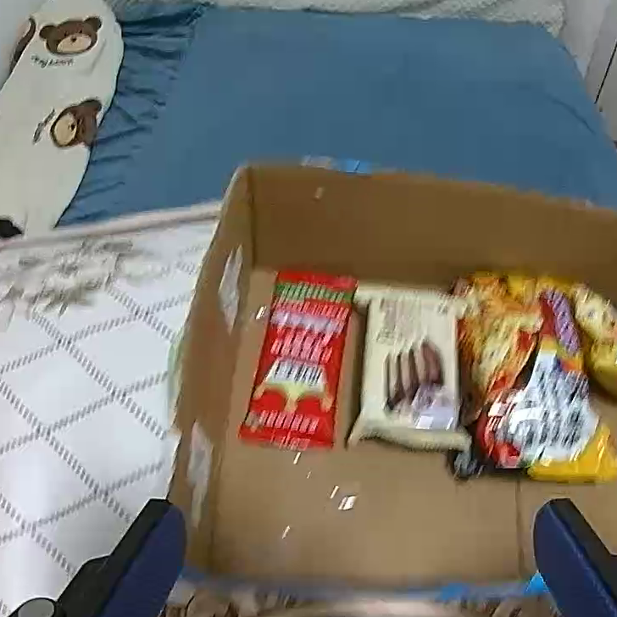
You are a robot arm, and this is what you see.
[request] What would you say the width of the red packet at pixel (290, 412) is in centimeters?
[reply] 5.1
[request] How far does the cardboard box at pixel (375, 514) lie from the point of view of this shot in centimeters?
[reply] 29.4
[request] How far are the red packet at pixel (290, 412) and the cardboard box at pixel (375, 514) from each other in centimeters?
[reply] 7.9
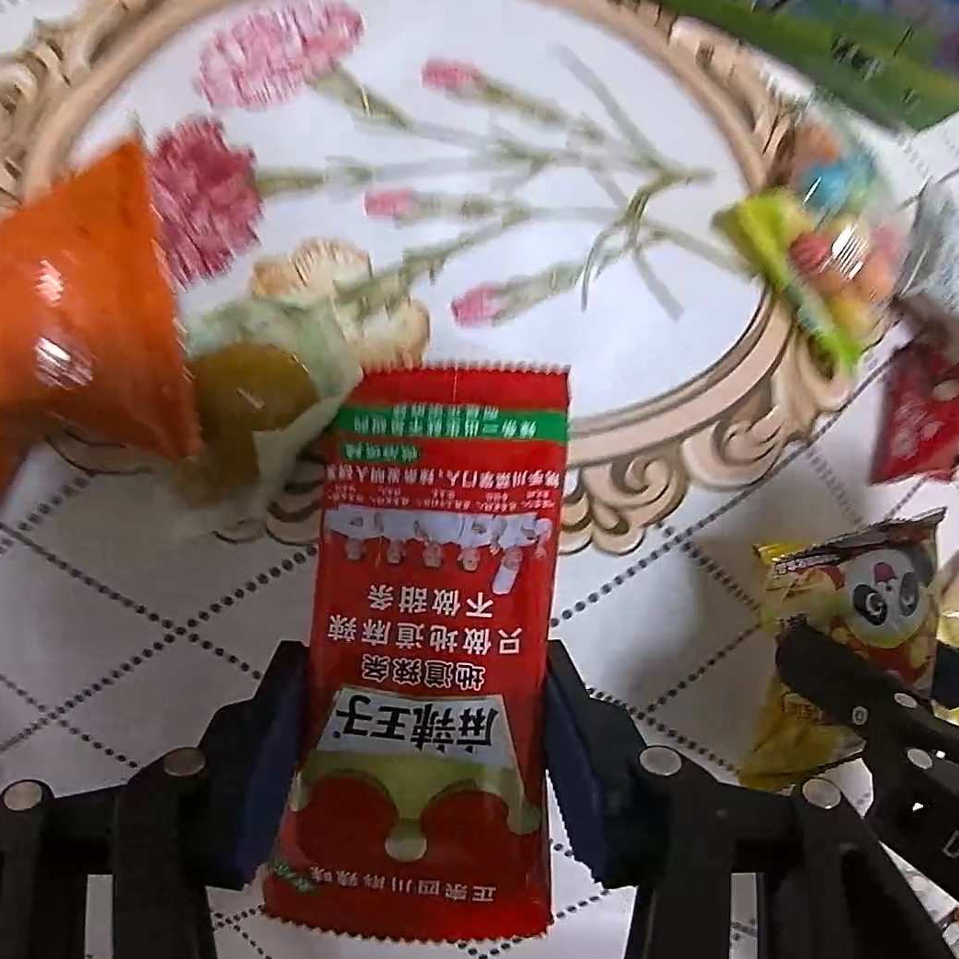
[request] How far does the red packet at pixel (415, 821) lie from the point of view of this shot in centimeters?
[reply] 9.6
